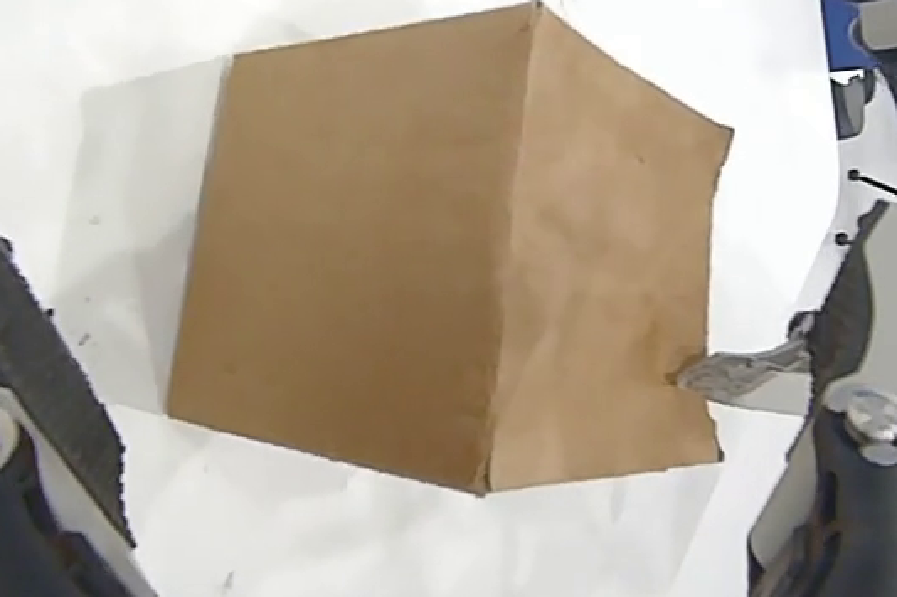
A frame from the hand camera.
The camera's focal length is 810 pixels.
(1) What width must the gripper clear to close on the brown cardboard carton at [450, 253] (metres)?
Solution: 0.076 metres
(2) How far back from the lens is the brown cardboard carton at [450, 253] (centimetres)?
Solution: 13.1 centimetres
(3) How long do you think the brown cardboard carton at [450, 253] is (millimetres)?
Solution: 112 millimetres
